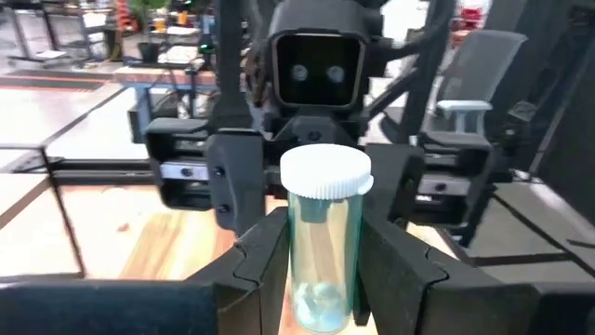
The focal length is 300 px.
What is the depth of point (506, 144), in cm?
63.1
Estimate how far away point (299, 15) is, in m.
0.146
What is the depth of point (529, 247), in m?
1.797
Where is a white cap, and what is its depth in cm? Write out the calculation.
Location: (325, 168)
Endpoints: (280, 172), (370, 172)
Apparent size = 370 - 280 = 90 px
Actual size ≈ 2.8 cm
Distance from the camera = focal length * actual size / apparent size = 300 * 2.8 / 90 = 9.3 cm
